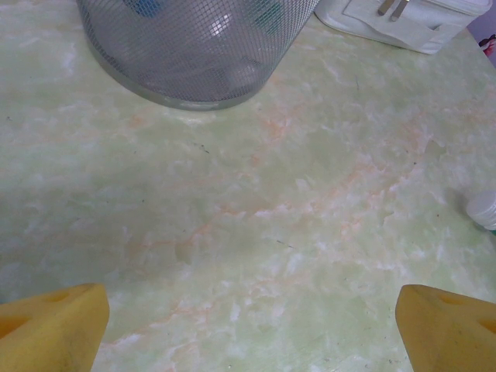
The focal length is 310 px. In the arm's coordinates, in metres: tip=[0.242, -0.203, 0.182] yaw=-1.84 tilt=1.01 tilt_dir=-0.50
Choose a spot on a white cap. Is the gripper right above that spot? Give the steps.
White cap: pixel (481, 207)
Spot straight below the gripper: (180, 312)
Error right in the picture ≈ 0.332 m
Error up in the picture ≈ 0.123 m
Picture right, in the arm's axes = (cos(yaw), sin(yaw)) = (cos(-1.84), sin(-1.84)) = (-0.266, -0.964)
Picture up, in the arm's axes = (-sin(yaw), cos(yaw)) = (0.964, -0.266)
Move = error right * picture right + error up * picture up = 0.332 * (-0.266, -0.964) + 0.123 * (0.964, -0.266) = (0.030, -0.353) m
Goal = tip + move = (0.242, -0.203) + (0.030, -0.353) = (0.272, -0.556) m
Length of the move = sqrt(0.030^2 + (-0.353)^2) = 0.354 m
Lined up (within 0.02 m)? 0.354 >= 0.02, so no
